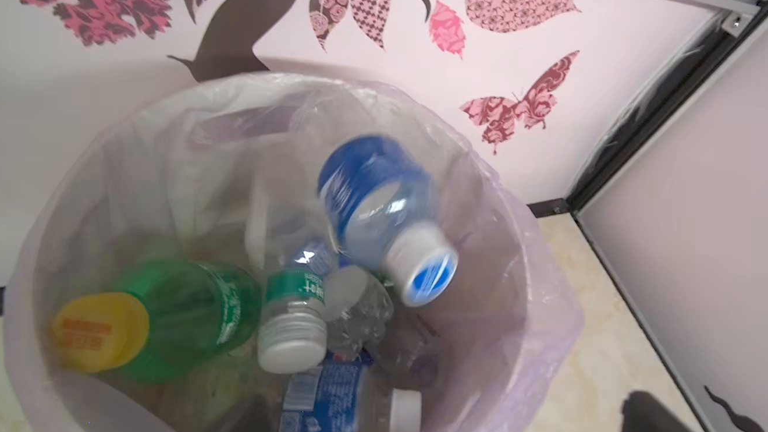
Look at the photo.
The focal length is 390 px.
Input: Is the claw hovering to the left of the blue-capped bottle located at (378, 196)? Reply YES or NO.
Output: NO.
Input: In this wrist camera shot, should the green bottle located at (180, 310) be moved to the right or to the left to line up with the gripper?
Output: right
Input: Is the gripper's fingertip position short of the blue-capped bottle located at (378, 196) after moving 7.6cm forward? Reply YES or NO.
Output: YES.
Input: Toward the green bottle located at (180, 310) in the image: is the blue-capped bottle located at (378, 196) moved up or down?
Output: down
